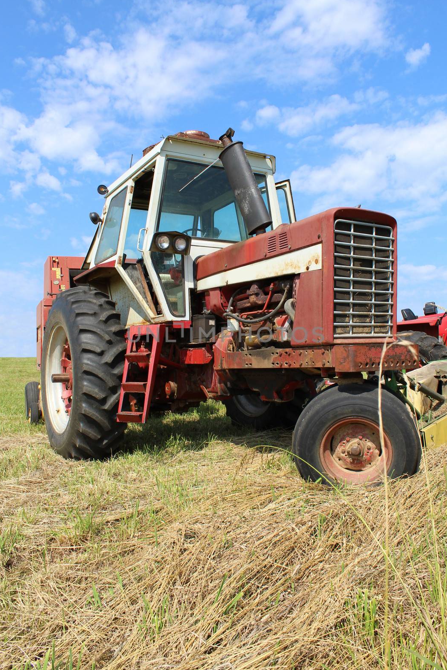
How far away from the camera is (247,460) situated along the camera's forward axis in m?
4.08

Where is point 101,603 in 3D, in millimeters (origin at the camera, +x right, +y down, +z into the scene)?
(-491, 1078, 2119)

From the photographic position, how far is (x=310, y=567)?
2.19 metres

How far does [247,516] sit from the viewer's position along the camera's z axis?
2741 millimetres

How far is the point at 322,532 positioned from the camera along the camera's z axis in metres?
2.45

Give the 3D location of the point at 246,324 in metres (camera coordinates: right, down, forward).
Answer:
(0.18, -0.08, 4.04)

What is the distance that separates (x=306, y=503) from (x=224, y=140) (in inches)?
115

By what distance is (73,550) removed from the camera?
263 cm

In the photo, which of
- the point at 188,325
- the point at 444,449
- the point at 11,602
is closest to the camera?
the point at 11,602

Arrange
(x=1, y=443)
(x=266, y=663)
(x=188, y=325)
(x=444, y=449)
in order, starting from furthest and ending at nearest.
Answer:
(x=1, y=443), (x=188, y=325), (x=444, y=449), (x=266, y=663)

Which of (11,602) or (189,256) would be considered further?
(189,256)

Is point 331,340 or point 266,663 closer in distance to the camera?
point 266,663

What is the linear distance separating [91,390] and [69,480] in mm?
760

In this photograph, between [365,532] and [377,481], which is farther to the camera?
[377,481]

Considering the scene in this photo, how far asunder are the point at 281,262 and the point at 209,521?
180 centimetres

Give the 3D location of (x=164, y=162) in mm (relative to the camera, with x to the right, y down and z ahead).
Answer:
(-503, -1482, 4509)

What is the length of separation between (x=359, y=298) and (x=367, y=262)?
0.26 metres

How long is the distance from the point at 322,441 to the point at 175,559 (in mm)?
1182

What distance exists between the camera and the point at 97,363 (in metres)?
4.32

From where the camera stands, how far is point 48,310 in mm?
6379

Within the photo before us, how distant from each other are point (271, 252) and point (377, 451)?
1525 mm

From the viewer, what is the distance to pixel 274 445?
4755 mm

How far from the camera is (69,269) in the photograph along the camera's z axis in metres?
6.77
